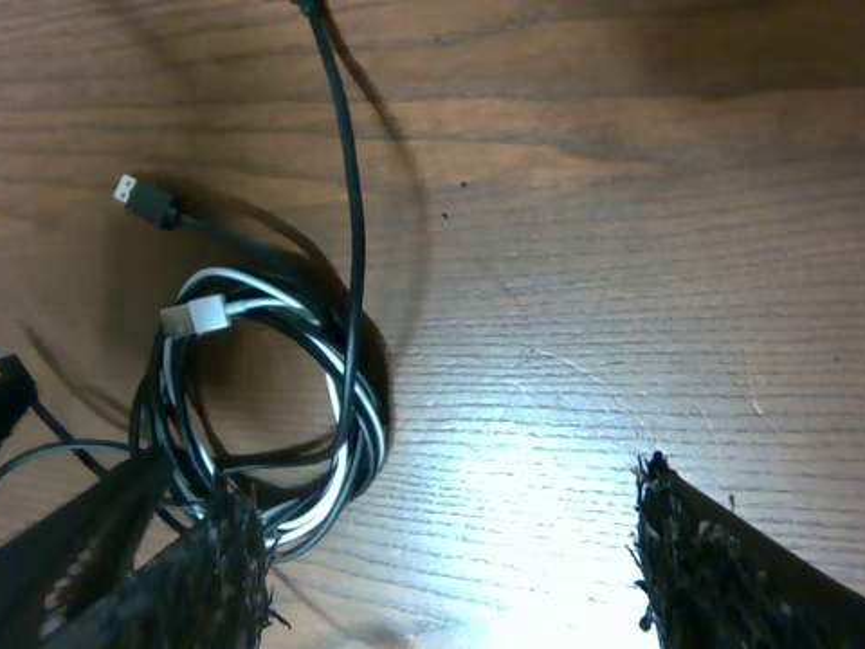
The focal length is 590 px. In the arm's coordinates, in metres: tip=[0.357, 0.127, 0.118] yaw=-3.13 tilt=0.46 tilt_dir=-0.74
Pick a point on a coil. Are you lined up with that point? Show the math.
Coil: at (271, 390)
Spot straight below the gripper: (555, 377)
Gap right in the image ~ -0.124 m
Gap up in the image ~ -0.017 m
Image right, in the arm's axes = (cos(yaw), sin(yaw)) = (cos(-3.13), sin(-3.13)) = (-1.000, -0.012)
Image up, in the arm's axes = (-sin(yaw), cos(yaw)) = (0.012, -1.000)
Move = gap right * image right + gap up * image up = -0.124 * (-1.000, -0.012) + (-0.017) * (0.012, -1.000) = (0.124, 0.018) m
New position = tip + move = (0.357, 0.127) + (0.124, 0.018) = (0.481, 0.145) m
Length of the move = sqrt(0.124**2 + 0.018**2) = 0.125 m
Lined up (within 0.02 m)? 0.125 >= 0.02, so no
